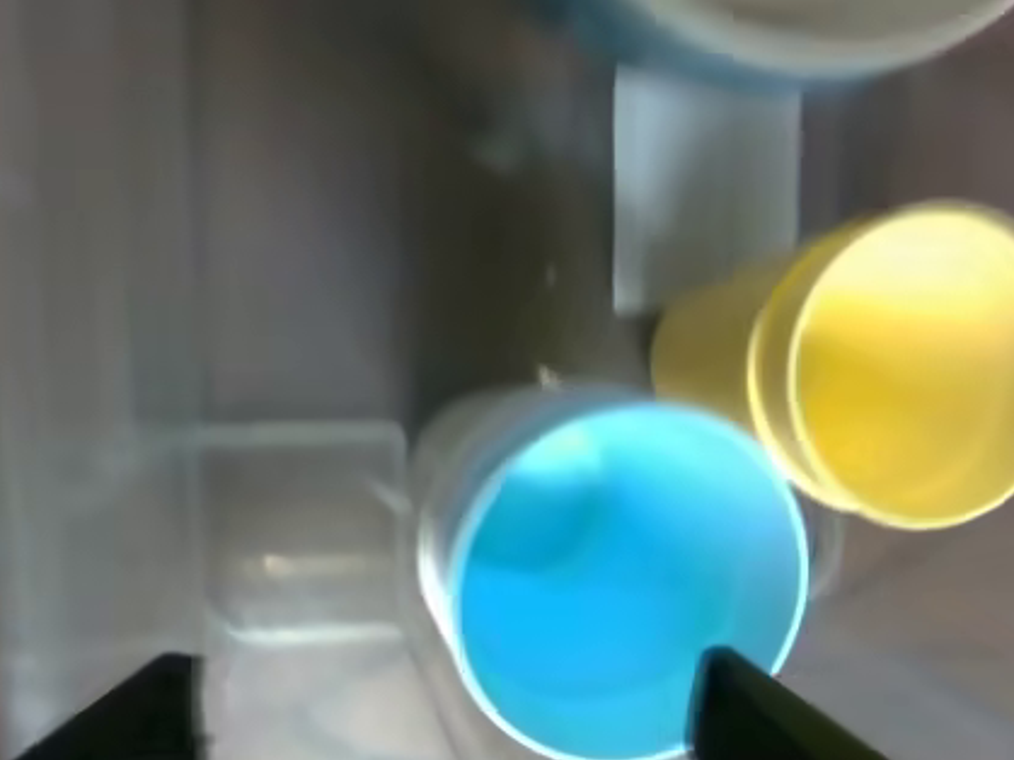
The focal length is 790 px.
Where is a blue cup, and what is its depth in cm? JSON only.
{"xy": [625, 565], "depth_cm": 23.6}
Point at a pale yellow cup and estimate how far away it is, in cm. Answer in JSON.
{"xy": [884, 352], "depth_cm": 24.2}
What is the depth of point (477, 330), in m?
0.275
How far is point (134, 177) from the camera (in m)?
0.250
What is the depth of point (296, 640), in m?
0.279
